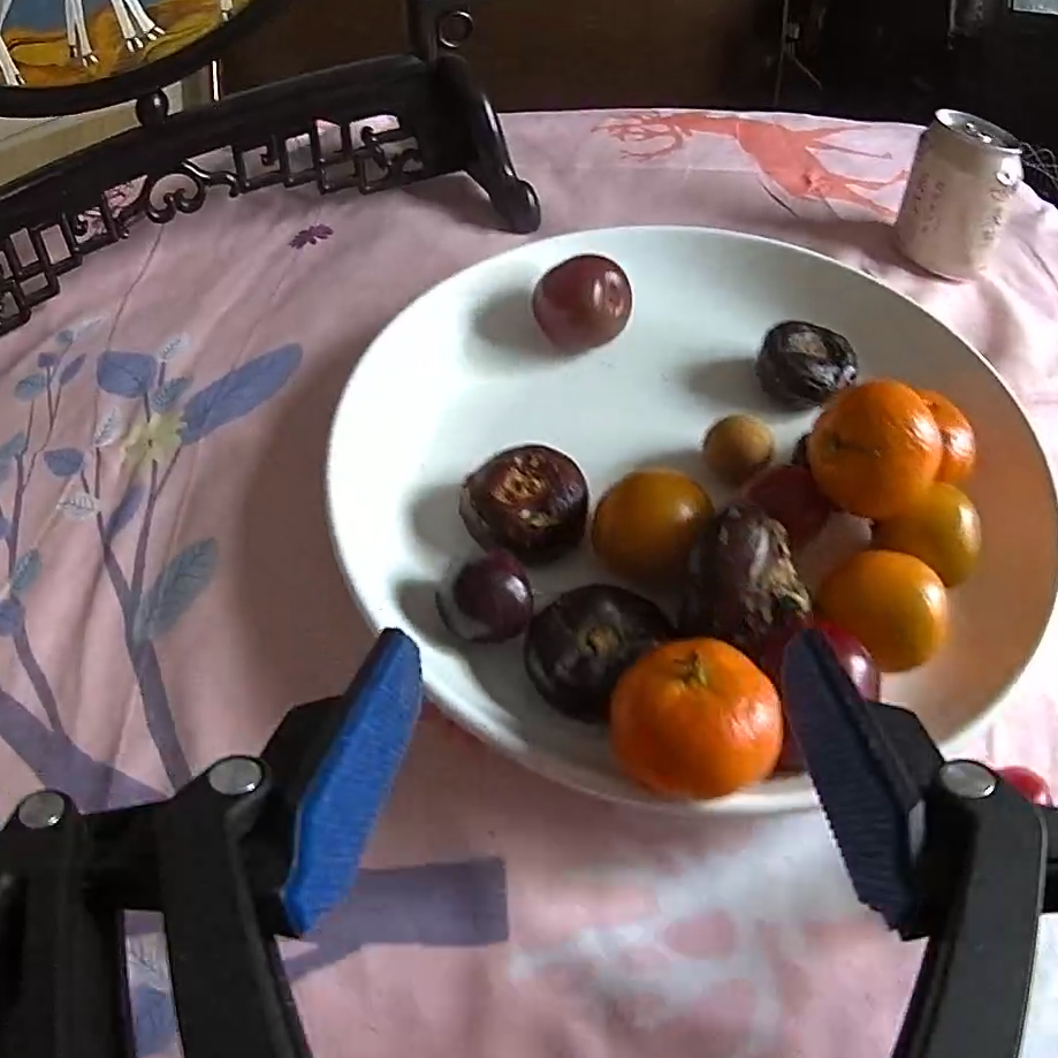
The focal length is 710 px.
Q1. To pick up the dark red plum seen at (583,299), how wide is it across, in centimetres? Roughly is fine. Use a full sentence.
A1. The width across the dark red plum seen at (583,299) works out to 4 cm.

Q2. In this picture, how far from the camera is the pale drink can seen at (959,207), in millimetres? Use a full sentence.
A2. Looking through the camera, the pale drink can seen at (959,207) is about 340 mm away.

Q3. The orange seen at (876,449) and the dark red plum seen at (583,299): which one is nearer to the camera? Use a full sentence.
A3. Of the orange seen at (876,449) and the dark red plum seen at (583,299), the lower depth value goes to the orange.

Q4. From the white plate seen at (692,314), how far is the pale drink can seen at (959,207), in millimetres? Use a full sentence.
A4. A string stretched from the white plate seen at (692,314) to the pale drink can seen at (959,207) would measure 177 mm.

